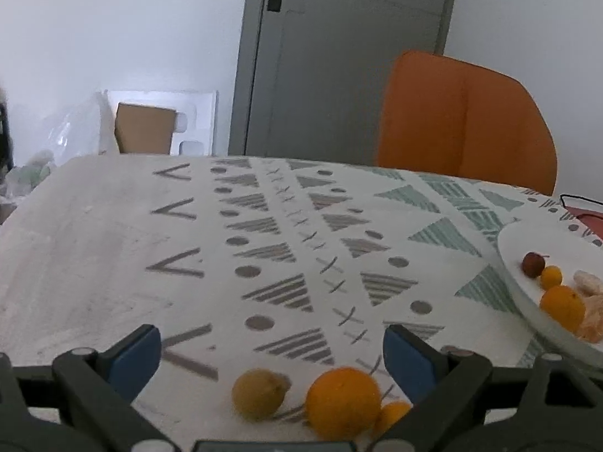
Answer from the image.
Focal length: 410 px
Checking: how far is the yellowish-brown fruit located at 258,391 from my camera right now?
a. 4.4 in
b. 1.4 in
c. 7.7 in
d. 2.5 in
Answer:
c.
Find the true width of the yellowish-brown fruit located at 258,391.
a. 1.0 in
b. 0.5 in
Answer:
a.
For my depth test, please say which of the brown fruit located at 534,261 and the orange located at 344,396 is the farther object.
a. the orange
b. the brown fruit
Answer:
b.
